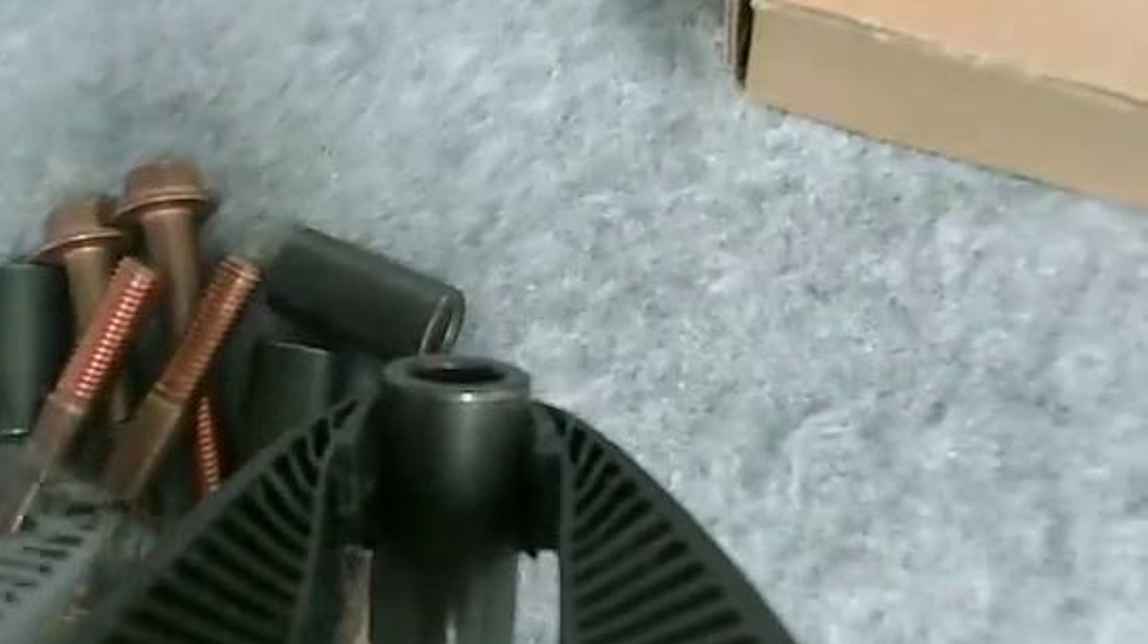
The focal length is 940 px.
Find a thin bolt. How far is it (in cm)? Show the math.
Pixel: (147, 437)
Edges: (113, 496), (250, 262)
Size in pixels = √((250 − 113)² + (496 − 262)²) = 271 px
True size ≈ 4.7 cm
Depth = focal length × true size / size in pixels = 940 × 4.7 / 271 = 16.3 cm
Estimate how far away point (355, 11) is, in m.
0.199
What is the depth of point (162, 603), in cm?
8.6
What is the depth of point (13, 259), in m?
0.198
